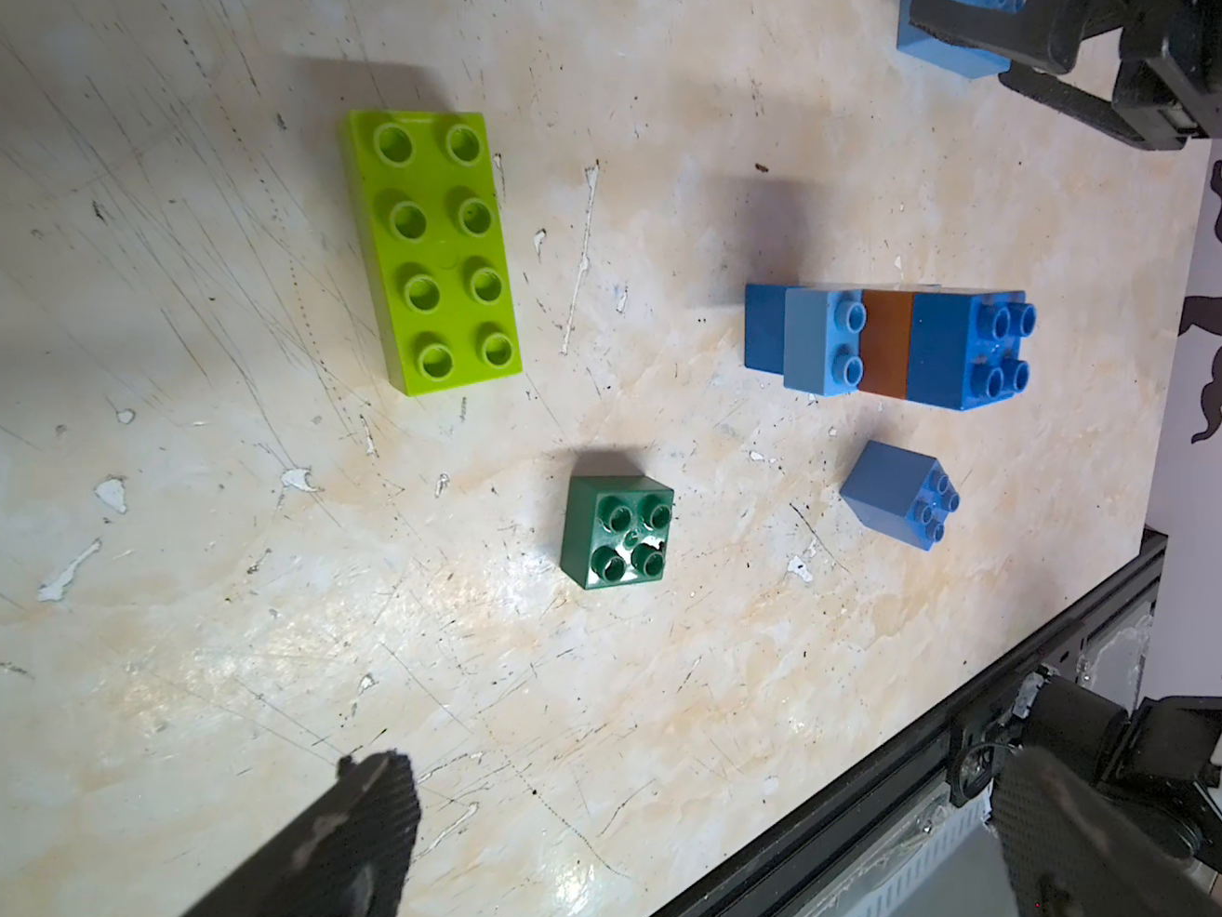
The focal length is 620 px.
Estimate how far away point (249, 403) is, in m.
0.155
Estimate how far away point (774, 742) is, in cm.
31.6
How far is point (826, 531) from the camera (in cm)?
31.0
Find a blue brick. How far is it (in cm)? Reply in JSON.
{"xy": [825, 314], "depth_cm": 19.6}
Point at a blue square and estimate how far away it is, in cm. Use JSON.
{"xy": [967, 369], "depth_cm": 18.0}
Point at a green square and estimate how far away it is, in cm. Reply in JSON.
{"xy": [416, 155], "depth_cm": 15.0}
